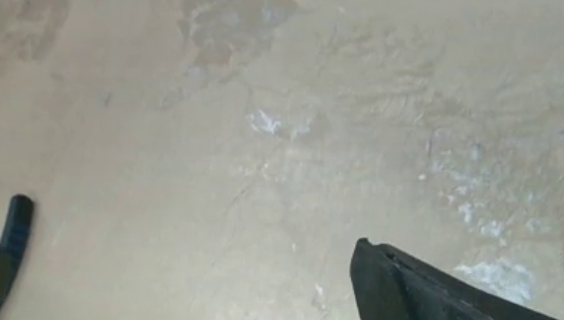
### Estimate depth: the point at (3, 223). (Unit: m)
approximately 0.448 m

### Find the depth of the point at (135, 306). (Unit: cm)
approximately 39.4 cm

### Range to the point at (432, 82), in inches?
approximately 14.0 in

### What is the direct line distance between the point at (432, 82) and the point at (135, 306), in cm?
approximately 22.0 cm

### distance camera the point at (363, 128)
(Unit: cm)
approximately 36.5 cm

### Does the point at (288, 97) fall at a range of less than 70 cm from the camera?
yes

